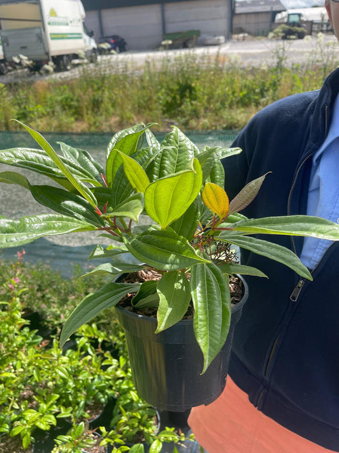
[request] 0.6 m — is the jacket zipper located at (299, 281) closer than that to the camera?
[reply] no
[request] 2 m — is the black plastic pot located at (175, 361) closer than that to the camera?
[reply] yes
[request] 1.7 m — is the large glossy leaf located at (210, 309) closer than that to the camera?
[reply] yes
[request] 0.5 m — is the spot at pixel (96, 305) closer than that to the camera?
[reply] no
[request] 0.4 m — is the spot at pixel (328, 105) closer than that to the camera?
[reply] no
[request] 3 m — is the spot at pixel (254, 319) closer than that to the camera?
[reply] yes
